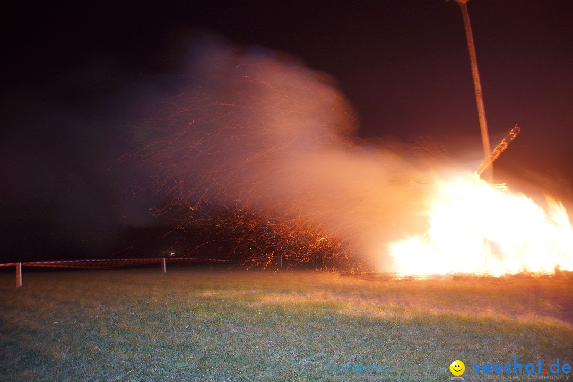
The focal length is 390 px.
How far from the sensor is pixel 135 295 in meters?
10.6

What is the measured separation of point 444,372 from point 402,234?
10753 millimetres

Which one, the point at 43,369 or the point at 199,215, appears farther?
the point at 199,215

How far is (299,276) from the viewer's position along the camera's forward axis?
610 inches

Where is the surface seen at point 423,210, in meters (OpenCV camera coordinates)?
(5.03, 0.73, 14.28)

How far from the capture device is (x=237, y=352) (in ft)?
16.8

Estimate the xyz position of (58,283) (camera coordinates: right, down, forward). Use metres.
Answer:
(-8.40, 3.41, 14.30)

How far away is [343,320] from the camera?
6.77 metres

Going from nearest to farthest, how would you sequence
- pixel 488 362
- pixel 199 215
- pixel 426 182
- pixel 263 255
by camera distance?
1. pixel 488 362
2. pixel 426 182
3. pixel 199 215
4. pixel 263 255

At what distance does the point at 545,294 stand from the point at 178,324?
8344 millimetres

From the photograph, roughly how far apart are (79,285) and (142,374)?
1061 centimetres

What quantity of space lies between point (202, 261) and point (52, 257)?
12058 millimetres

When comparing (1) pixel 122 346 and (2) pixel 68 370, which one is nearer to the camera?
(2) pixel 68 370

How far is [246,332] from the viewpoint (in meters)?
6.12

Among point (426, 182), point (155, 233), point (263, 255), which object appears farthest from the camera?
point (155, 233)

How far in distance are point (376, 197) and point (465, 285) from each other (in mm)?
3948

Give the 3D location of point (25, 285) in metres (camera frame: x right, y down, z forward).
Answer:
(-9.32, 3.38, 13.84)

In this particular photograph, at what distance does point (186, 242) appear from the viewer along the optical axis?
33062 mm

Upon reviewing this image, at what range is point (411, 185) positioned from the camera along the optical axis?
1330 centimetres

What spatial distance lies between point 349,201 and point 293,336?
8.00m

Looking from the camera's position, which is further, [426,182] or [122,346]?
[426,182]

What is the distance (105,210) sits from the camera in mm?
32719

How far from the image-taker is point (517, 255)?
13688 mm
